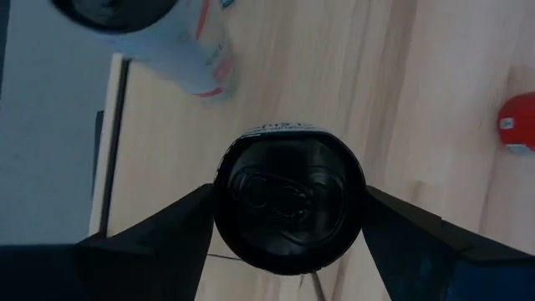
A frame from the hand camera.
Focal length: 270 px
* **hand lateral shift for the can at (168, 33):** left by 4.9 cm
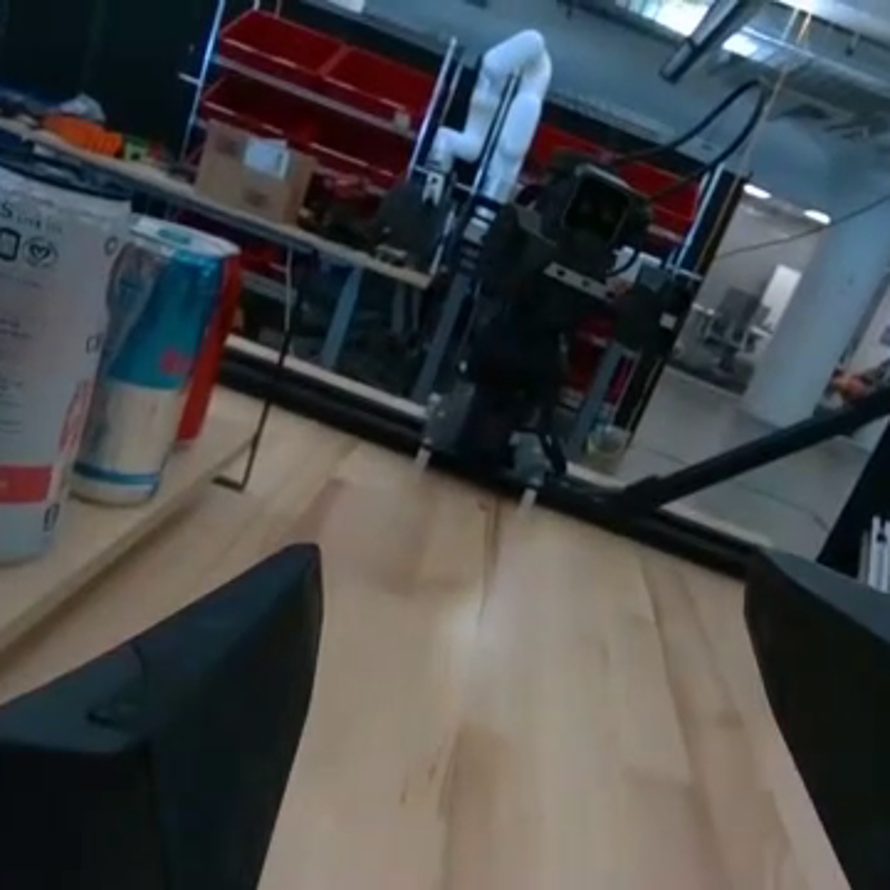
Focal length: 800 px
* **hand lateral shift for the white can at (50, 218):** left by 16.0 cm
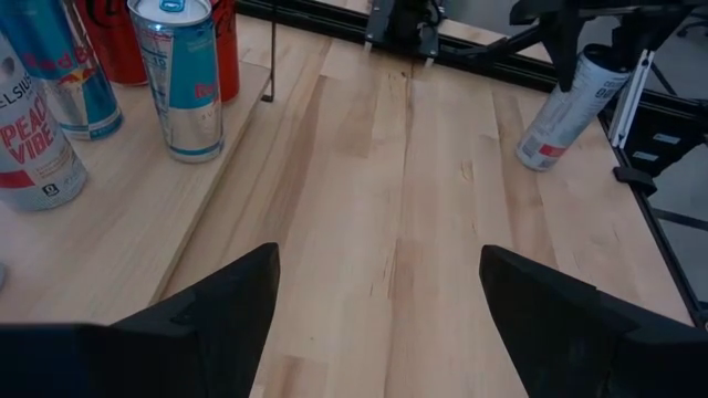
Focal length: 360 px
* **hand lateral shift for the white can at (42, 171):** left by 23.4 cm
